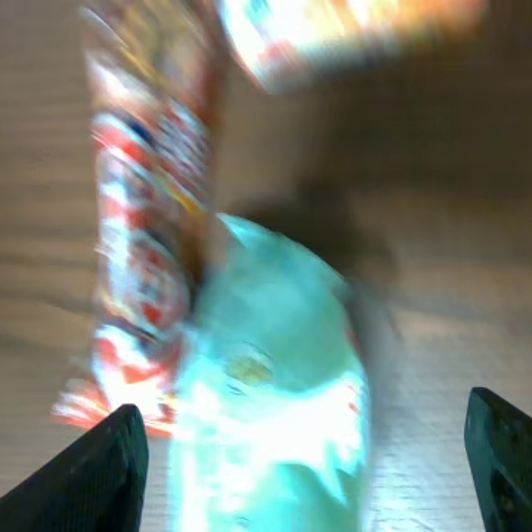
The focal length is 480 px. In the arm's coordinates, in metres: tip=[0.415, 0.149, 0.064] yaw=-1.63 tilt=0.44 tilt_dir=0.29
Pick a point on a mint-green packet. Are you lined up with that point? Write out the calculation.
Mint-green packet: at (268, 377)
Where the gripper would land: (315, 385)
Error right in the picture ≈ -0.013 m
Error up in the picture ≈ 0.002 m
Picture right, in the arm's axes = (cos(yaw), sin(yaw)) = (cos(-1.63), sin(-1.63)) = (-0.059, -0.998)
Picture up, in the arm's axes = (-sin(yaw), cos(yaw)) = (0.998, -0.059)
Move = error right · picture right + error up · picture up = -0.013 · (-0.059, -0.998) + 0.002 · (0.998, -0.059) = (0.003, 0.013) m
New position = tip + move = (0.415, 0.149) + (0.003, 0.013) = (0.418, 0.162) m
Length of the move = √(0.003² + 0.013²) = 0.013 m
Lined up (within 0.02 m)? 0.013 < 0.02, so yes
